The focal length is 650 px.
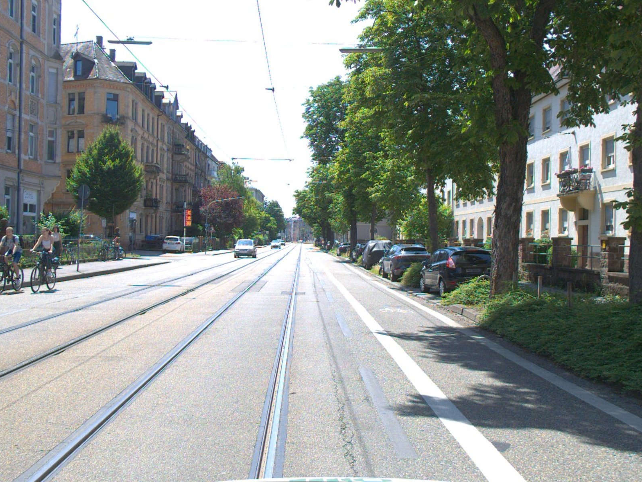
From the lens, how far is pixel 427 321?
1315cm

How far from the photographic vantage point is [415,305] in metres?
16.4

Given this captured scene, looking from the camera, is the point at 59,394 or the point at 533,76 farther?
the point at 533,76

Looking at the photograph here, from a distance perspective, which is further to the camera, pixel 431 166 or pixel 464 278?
pixel 431 166

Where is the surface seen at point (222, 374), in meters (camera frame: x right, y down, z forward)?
(-1.12, 1.44, 7.36)

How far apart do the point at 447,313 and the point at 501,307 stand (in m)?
2.55

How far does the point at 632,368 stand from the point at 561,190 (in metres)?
29.7

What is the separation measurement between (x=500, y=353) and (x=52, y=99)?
40971 mm

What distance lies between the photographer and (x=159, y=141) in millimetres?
76368

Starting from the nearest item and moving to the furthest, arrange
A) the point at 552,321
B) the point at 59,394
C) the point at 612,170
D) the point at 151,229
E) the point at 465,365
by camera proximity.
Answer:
the point at 59,394 < the point at 465,365 < the point at 552,321 < the point at 612,170 < the point at 151,229

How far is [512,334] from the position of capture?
1086cm

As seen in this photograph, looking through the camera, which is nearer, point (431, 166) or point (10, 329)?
point (10, 329)

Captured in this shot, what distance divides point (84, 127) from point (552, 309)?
191ft

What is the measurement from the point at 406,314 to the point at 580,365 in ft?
20.5

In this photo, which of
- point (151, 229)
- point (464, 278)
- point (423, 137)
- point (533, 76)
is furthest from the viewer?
point (151, 229)

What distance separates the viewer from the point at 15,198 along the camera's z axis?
38697 mm

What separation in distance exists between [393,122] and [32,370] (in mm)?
18759

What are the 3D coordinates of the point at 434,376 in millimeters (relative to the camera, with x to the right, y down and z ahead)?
(1309, 1494, 7520)

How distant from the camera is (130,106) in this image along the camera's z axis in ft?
208

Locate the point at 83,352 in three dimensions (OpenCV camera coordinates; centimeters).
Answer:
(-307, 138, 833)

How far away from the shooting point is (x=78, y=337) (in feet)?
31.7

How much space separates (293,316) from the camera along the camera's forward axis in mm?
12783

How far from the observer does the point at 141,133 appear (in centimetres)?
6870
